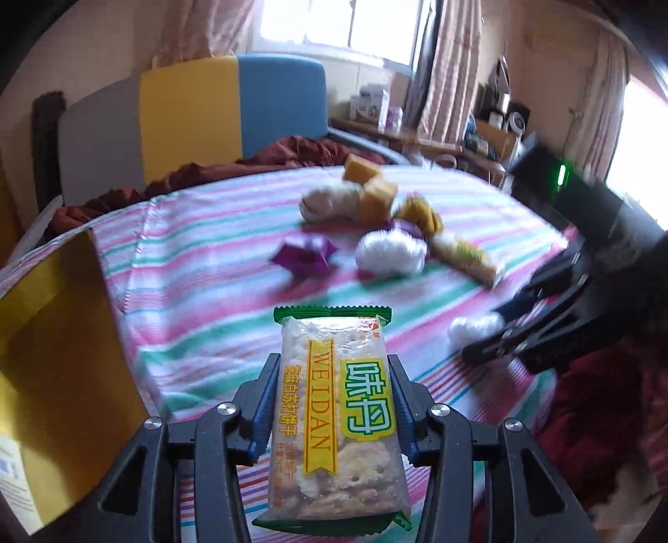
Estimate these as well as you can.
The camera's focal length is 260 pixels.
1. Can you tell me whether point (403, 348) or point (487, 141) is closer to the camera?
Point (403, 348).
2. Need to know the nearer one: point (306, 362) or point (434, 432).
Point (434, 432).
3. Work out how far point (521, 315) is from the camera's viewpoint. Report lengths in millimeters.
173 mm.
4. How far back from the lens is point (119, 284) in millimeters?
204 mm.
5. Depth of point (213, 92) from the viewer in millimeters?
628 mm.
6. how far point (306, 362) from point (213, 92)
Report lengths in millimeters.
993 mm.
7. How far off is point (434, 432) from point (521, 315) in millimeters?
165 mm.
